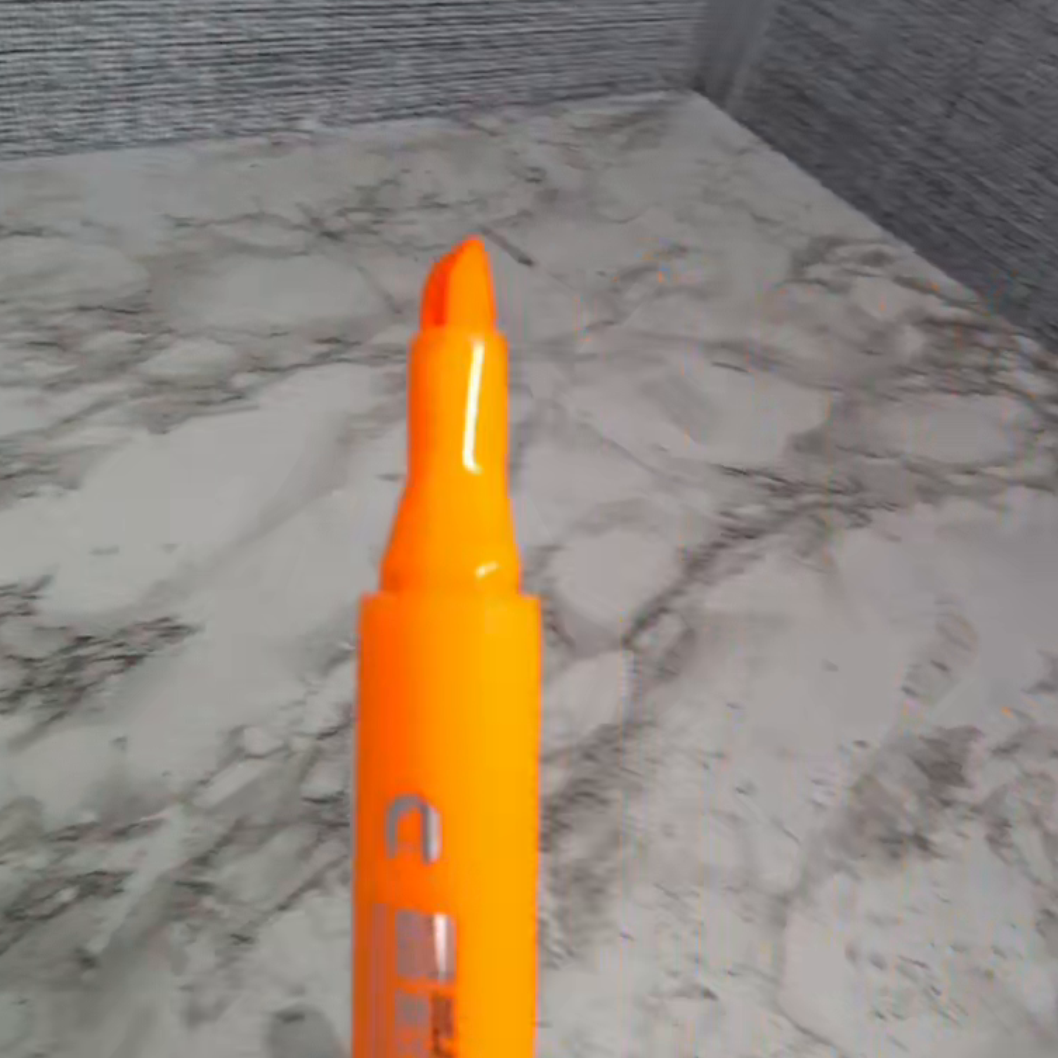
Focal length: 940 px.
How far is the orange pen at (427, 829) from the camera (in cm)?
7.7
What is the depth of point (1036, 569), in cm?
44.4
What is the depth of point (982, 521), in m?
0.459
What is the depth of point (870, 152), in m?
0.713
